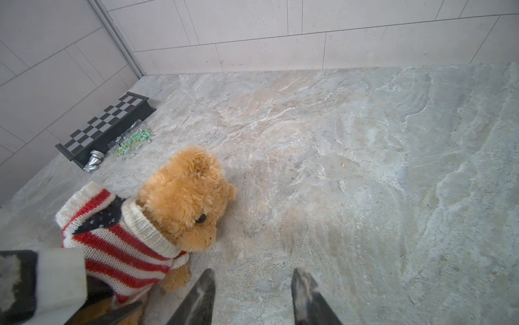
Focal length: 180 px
<question>Figure out the distance from the fingertips to the striped red-and-white knit sweater located at (130, 256).
Options: 15 cm | 58 cm | 30 cm</question>
<answer>15 cm</answer>
<question>Would the gripper still be short of the teddy bear located at (137, 236) after advancing 5.2 cm in the direction it points?
Options: Yes | No</question>
<answer>Yes</answer>
<question>L/R offset to the teddy bear located at (137, 236) from the tips?
Options: right: 11 cm | left: 11 cm</question>
<answer>left: 11 cm</answer>
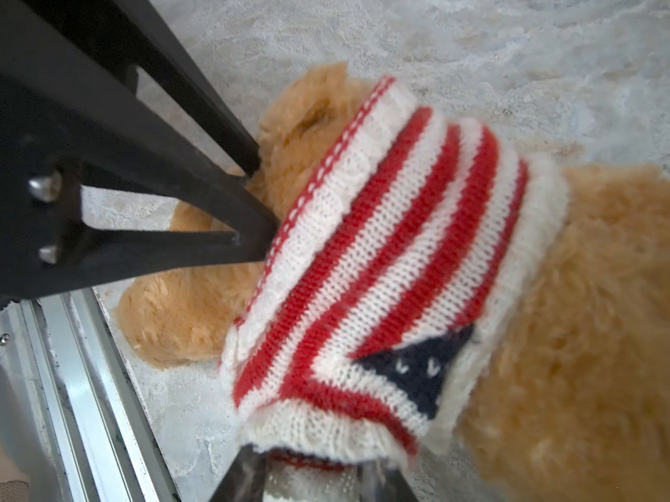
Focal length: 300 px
<question>Figure out the distance from the fingertips to the striped red-and-white knit sweater located at (424, 222).
Options: 5 cm | 7 cm</question>
<answer>7 cm</answer>
<question>L/R offset to the fluffy teddy bear located at (601, 423) from the tips?
Options: right: 7 cm | left: 7 cm</question>
<answer>right: 7 cm</answer>
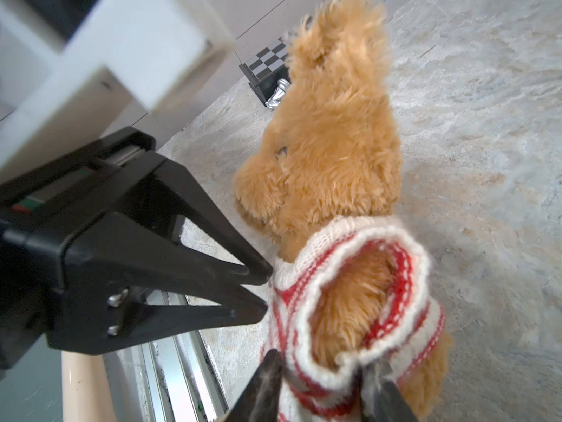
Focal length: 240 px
<question>Figure out the distance from the fingertips to the teddy bear located at (354, 311).
Options: 1 cm | 3 cm</question>
<answer>3 cm</answer>
